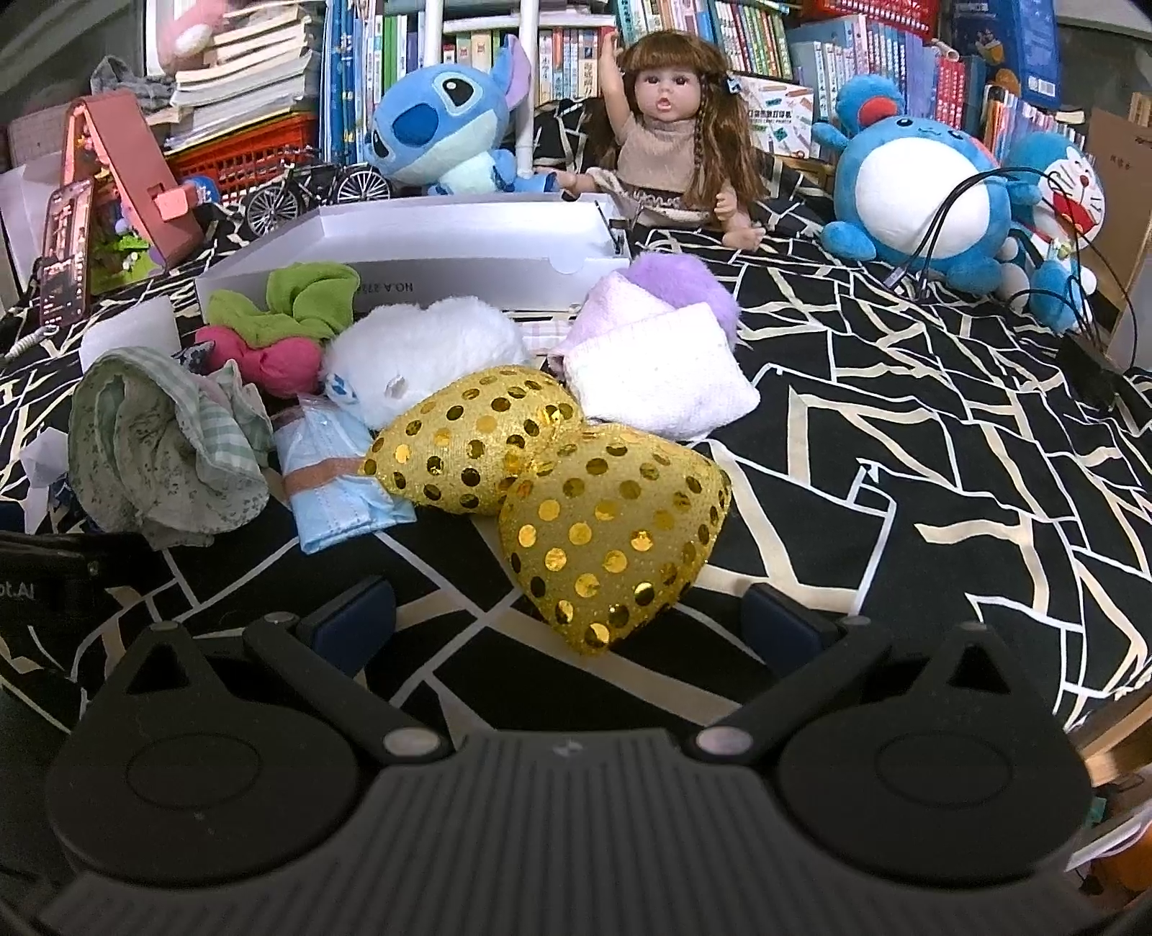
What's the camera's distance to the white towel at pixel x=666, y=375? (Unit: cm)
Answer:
18.6 cm.
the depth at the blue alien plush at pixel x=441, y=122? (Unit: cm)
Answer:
42.4 cm.
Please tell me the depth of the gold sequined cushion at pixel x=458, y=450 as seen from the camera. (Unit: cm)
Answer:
16.2 cm.
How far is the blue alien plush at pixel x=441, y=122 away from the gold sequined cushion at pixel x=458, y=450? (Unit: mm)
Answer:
420 mm.
